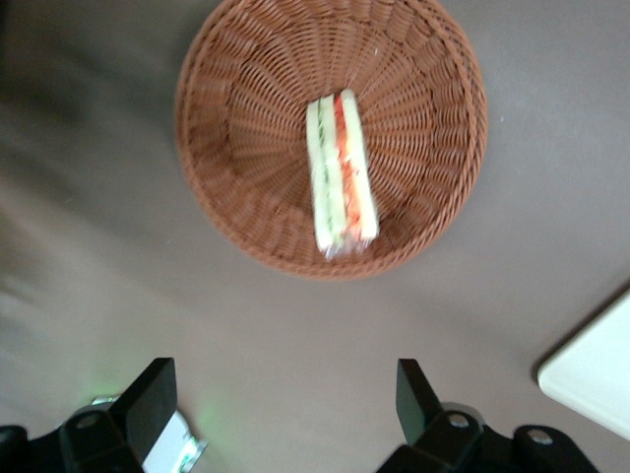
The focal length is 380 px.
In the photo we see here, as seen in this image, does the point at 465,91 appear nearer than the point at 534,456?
No

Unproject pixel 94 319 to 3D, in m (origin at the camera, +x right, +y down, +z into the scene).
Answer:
(-0.325, 0.114, 0.554)

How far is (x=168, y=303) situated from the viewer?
52.7 centimetres

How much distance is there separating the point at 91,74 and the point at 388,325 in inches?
17.92

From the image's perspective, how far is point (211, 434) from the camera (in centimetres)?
63.1

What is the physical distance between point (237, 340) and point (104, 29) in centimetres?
40.3

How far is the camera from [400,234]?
0.41 meters

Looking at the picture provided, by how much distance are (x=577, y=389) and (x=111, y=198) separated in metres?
0.65

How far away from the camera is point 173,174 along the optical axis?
0.45 meters

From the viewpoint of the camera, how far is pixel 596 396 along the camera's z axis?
50.9cm

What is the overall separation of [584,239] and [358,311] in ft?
0.90

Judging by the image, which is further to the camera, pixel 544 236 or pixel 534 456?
pixel 544 236

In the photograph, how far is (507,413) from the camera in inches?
21.48

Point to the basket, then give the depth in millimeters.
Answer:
(227, 88), 388 millimeters

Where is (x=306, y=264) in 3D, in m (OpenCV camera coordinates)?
(-0.012, 0.025, 0.424)

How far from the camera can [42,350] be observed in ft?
1.94

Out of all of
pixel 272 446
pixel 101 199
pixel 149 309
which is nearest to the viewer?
pixel 101 199

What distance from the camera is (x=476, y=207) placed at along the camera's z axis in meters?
0.42
